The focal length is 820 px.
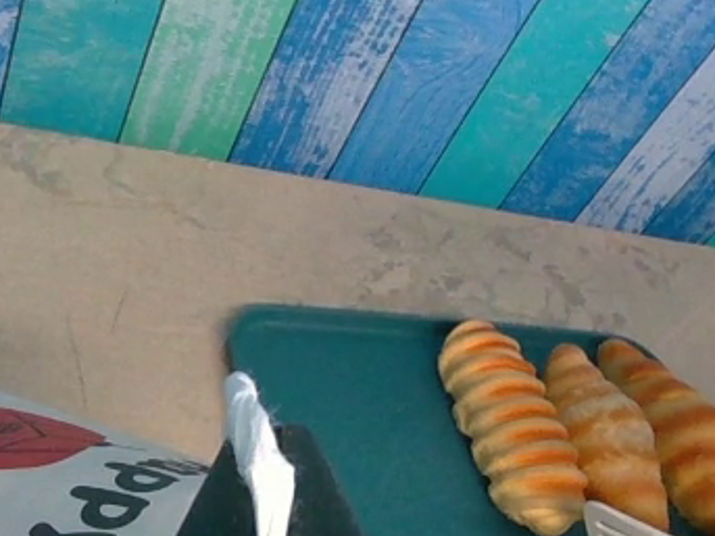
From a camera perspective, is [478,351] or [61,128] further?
[61,128]

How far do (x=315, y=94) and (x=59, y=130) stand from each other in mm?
207

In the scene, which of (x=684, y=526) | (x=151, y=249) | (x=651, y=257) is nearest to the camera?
(x=151, y=249)

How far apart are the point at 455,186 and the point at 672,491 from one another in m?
0.314

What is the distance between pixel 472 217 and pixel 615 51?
18.7 centimetres

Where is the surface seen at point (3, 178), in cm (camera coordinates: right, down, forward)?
(-24.3, -6.1, 53.3)

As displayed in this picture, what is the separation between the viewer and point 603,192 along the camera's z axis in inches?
33.08

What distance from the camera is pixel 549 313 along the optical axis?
70.5 cm

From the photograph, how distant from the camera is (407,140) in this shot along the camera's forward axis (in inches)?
28.28

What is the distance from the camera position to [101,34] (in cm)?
56.0

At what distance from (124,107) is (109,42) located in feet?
0.195

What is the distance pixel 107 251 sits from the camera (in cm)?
53.3

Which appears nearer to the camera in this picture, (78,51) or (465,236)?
(78,51)

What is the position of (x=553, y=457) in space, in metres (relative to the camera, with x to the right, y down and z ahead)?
(0.118, 0.114, 0.527)

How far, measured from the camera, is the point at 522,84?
0.707 m

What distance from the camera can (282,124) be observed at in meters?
0.667

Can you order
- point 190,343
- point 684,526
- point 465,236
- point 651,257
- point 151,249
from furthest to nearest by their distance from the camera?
1. point 651,257
2. point 465,236
3. point 684,526
4. point 151,249
5. point 190,343

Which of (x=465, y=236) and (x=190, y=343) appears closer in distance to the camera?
(x=190, y=343)

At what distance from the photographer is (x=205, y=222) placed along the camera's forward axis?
0.594 meters

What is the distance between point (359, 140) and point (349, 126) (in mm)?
20

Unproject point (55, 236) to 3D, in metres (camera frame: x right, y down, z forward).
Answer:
(-0.200, -0.020, 0.520)

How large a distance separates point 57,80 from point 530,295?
16.67 inches

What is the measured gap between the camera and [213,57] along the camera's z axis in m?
0.601
